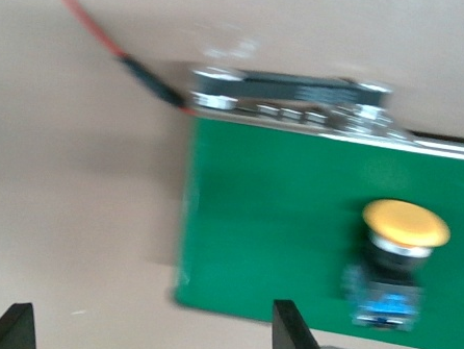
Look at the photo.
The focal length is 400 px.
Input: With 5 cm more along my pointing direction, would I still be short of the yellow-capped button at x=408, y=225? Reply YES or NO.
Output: YES
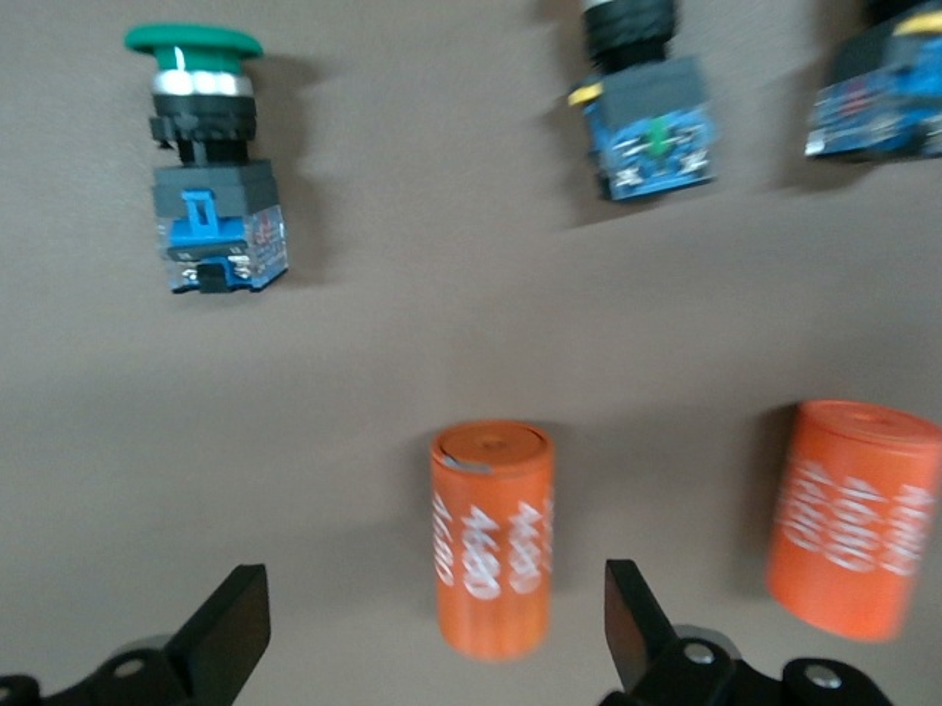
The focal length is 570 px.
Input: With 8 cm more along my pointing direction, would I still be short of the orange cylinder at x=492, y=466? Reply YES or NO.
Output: NO
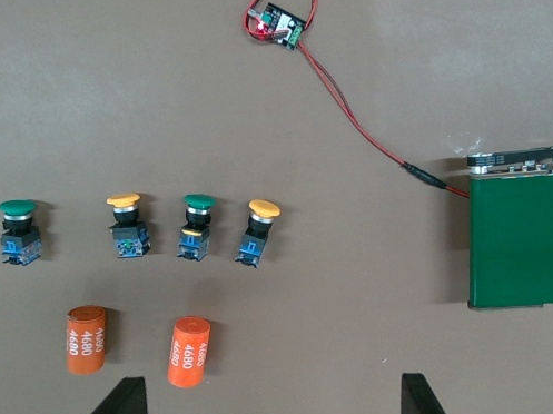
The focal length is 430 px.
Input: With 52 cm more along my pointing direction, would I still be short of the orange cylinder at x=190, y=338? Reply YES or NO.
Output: NO
